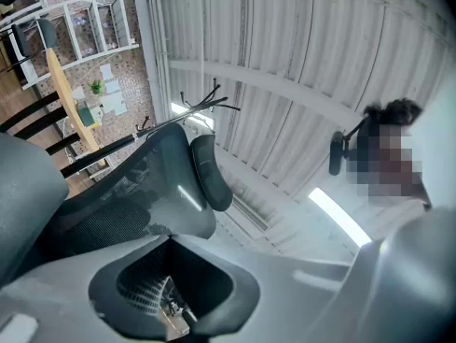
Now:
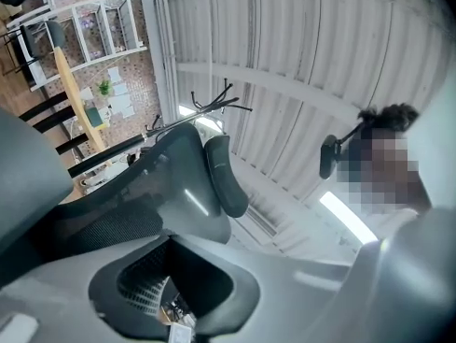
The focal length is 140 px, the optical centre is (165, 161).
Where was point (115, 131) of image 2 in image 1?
[107, 128]
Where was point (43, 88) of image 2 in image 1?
[35, 86]
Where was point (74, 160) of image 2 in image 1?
[67, 159]
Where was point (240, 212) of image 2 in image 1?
[224, 206]
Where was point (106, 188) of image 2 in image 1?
[99, 186]
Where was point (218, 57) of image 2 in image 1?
[210, 55]
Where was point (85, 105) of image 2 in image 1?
[77, 104]
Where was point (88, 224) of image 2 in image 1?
[83, 220]
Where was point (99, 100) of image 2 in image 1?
[91, 98]
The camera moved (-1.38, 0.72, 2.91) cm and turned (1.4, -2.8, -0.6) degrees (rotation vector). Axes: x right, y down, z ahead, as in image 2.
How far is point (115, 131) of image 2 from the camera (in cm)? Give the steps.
Same point in image 1: (107, 128)
Lens distortion: small
Without the rotation = (107, 128) rotated by (-1.4, 2.8, 0.6) degrees = (115, 132)
Shift in y = 132 - 131 = 1 px, too small to triangulate
Depth by eye ≈ 295.3 cm
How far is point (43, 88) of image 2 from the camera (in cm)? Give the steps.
Same point in image 1: (35, 86)
Lens distortion: too large to triangulate
Depth by eye ≈ 173.7 cm
